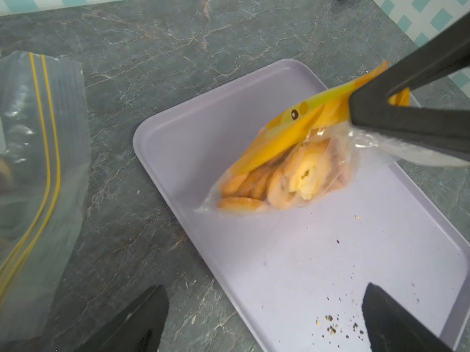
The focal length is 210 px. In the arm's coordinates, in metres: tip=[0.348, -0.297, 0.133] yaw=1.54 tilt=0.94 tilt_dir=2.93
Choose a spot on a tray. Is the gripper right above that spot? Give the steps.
Tray: pixel (285, 259)
Spot straight below the gripper: (233, 292)
Gap right in the image ≈ 0.052 m
Gap up in the image ≈ 0.030 m
Image right, in the arm's axes = (cos(yaw), sin(yaw)) = (cos(1.54), sin(1.54)) = (0.031, 1.000)
Image up, in the arm's axes = (-sin(yaw), cos(yaw)) = (-1.000, 0.031)
Move = gap right × image right + gap up × image up = 0.052 × (0.031, 1.000) + 0.030 × (-1.000, 0.031) = (-0.028, 0.053) m
Target = tip + move = (0.348, -0.297) + (-0.028, 0.053) = (0.320, -0.244) m
Length of the move = √((-0.028)² + 0.053²) = 0.060 m
Lined up (within 0.02 m)? 0.060 ≥ 0.02, so no
